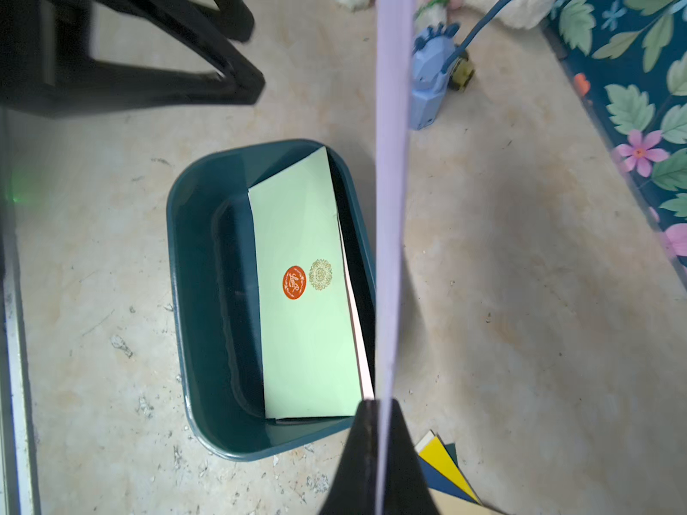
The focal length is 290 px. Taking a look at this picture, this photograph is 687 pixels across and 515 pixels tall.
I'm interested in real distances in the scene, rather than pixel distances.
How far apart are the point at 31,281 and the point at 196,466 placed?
0.785 feet

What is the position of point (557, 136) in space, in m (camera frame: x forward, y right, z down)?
(0.380, 0.303, -0.160)

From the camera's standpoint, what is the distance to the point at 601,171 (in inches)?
14.52

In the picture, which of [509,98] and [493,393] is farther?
[509,98]

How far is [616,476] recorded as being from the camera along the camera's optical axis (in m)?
0.281

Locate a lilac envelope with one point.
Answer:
(390, 179)

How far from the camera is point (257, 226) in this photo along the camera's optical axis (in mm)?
299

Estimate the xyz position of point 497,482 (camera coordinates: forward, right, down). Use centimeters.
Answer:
(27.9, 15.4, 20.9)

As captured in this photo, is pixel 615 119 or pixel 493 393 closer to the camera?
pixel 493 393

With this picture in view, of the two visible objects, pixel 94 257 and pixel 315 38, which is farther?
pixel 315 38

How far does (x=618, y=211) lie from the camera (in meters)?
0.355

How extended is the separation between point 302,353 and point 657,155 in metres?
0.500

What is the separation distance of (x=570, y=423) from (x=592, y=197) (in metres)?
0.267

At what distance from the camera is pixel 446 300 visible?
1.053ft

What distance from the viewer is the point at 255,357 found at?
0.301m

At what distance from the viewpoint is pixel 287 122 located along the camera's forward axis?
14.55 inches

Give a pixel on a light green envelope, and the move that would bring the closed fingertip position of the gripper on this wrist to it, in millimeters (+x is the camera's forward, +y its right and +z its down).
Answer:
[306, 333], offset (161, -39, 13)

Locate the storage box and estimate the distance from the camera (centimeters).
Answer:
[177, 267], 25.8 centimeters

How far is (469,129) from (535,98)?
12.3 centimetres

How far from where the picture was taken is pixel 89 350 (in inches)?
11.97
